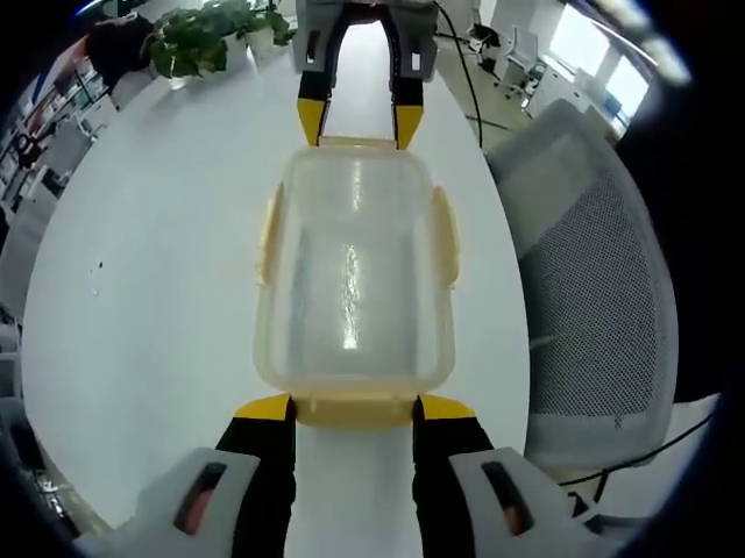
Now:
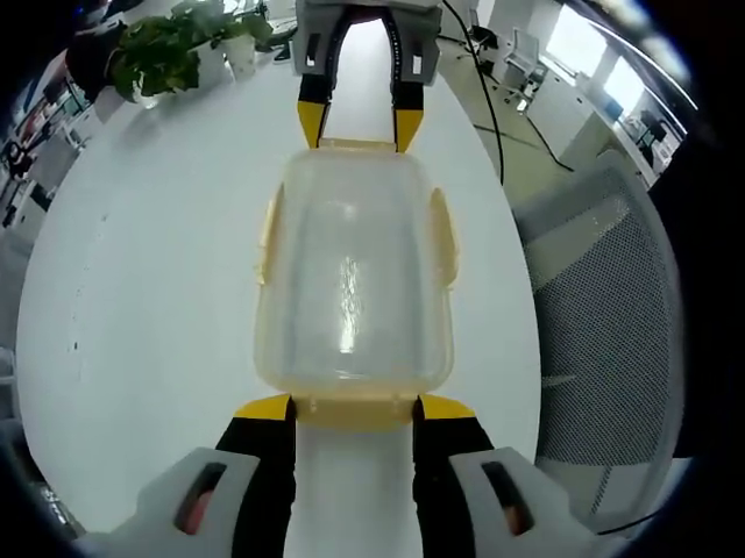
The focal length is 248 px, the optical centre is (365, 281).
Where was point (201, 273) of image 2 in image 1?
[236, 188]
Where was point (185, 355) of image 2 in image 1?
[213, 244]
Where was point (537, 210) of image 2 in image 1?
[503, 153]
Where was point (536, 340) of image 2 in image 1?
[509, 243]
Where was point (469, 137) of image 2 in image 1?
[450, 108]
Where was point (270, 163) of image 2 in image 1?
[292, 121]
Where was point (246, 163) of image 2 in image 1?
[272, 122]
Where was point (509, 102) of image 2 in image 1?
[509, 99]
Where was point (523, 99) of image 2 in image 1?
[524, 96]
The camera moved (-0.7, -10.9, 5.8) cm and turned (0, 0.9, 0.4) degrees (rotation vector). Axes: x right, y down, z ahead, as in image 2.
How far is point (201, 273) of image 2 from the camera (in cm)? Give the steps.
Same point in image 1: (236, 188)
Lens distortion: too large to triangulate
Depth by eye: about 20.6 cm
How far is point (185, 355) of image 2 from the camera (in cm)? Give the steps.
Same point in image 1: (213, 244)
Lens distortion: too large to triangulate
Depth by eye: about 17.7 cm
